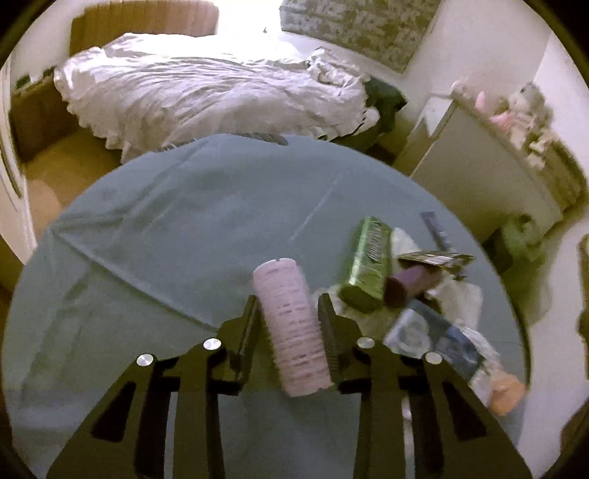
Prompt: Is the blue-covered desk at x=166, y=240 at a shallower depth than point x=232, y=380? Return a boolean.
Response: false

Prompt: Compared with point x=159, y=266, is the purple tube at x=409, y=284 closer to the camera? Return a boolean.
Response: false

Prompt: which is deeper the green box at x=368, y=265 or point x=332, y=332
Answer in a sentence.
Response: Between the green box at x=368, y=265 and point x=332, y=332, the object deeper in the scene is the green box at x=368, y=265.

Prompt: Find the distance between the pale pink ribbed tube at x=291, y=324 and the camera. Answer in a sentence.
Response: The pale pink ribbed tube at x=291, y=324 is at a depth of 10.2 centimetres.

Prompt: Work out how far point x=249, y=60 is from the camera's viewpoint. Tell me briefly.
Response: Measured from the camera, point x=249, y=60 is 116.6 centimetres away.

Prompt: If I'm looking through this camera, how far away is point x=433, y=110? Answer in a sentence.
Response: In this image, the depth of point x=433, y=110 is roughly 69.5 centimetres.

